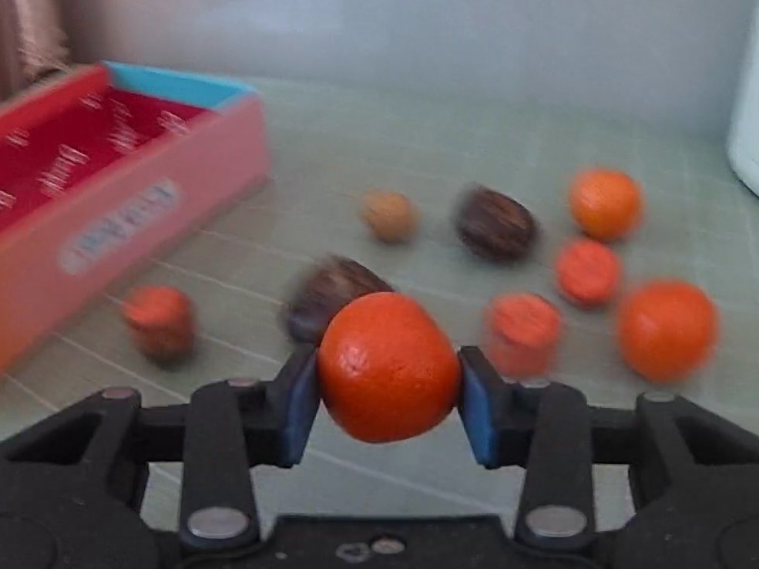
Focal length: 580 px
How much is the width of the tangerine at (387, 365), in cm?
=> Around 2.9cm, I'd say.
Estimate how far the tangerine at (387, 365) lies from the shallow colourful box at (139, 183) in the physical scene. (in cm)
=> It comes to 21.0cm.
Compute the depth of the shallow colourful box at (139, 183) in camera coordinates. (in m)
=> It's roughly 0.272m from the lens.
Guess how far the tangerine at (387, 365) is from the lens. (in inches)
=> About 4.4in from the camera.
